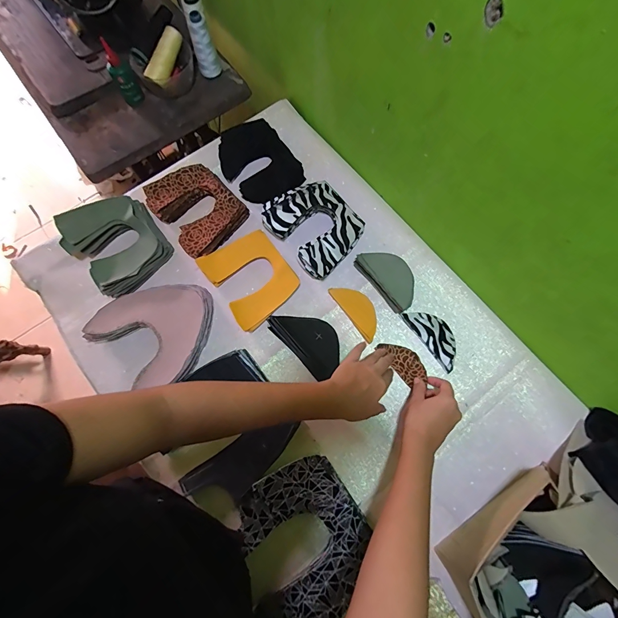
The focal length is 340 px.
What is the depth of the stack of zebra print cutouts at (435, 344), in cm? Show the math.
Endpoints: (403, 312), (452, 370)
Real span ≈ 12.6 cm
Apparent span = √((452 - 403)² + (370 - 312)²) = 76 px
Distance = focal length · real span / apparent span = 340 · 12.6 / 76 = 56.4 cm
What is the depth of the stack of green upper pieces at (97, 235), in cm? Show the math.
Endpoints: (67, 210), (137, 289)
Real span ≈ 18.3 cm
Apparent span = √((137 - 67)² + (289 - 210)²) = 106 px
Distance = focal length · real span / apparent span = 340 · 18.3 / 106 = 58.7 cm
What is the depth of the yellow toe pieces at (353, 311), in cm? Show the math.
Endpoints: (329, 288), (371, 342)
Real span ≈ 11.4 cm
Apparent span = √((371 - 329)² + (342 - 288)²) = 68 px
Distance = focal length · real span / apparent span = 340 · 11.4 / 68 = 57.0 cm
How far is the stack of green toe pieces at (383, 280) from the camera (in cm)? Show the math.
Endpoints: (359, 254), (407, 309)
Real span ≈ 12.5 cm
Apparent span = √((407 - 359)² + (309 - 254)²) = 73 px
Distance = focal length · real span / apparent span = 340 · 12.5 / 73 = 58.2 cm
